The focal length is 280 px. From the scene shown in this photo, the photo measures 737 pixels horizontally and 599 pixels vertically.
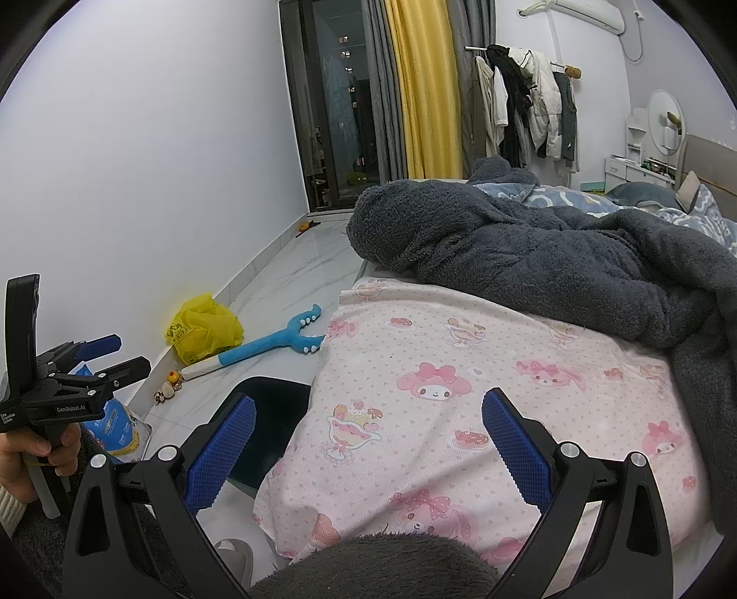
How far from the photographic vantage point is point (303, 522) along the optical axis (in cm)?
17.1

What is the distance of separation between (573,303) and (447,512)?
297 millimetres

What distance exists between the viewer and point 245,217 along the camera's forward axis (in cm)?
151.0

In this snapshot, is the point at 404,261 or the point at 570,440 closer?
the point at 570,440

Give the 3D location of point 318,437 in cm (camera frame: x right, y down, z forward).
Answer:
(-4.5, 11.6, 24.1)

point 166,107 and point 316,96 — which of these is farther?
point 316,96

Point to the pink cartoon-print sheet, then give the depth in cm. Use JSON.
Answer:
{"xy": [484, 369], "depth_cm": 27.3}

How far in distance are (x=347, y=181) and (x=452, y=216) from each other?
232.7cm

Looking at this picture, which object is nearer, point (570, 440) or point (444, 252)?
point (570, 440)

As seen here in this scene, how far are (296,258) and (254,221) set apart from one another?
365mm

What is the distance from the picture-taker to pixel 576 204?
2.021ft

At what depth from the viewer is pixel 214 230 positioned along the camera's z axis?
1.252m

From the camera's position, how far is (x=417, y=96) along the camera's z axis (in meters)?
1.517

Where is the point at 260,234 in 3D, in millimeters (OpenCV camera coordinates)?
(-686, -492, 1698)

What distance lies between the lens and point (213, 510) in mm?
522

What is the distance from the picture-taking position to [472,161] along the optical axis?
5.535ft

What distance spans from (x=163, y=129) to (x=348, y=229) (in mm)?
1096

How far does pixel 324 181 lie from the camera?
7.824 ft
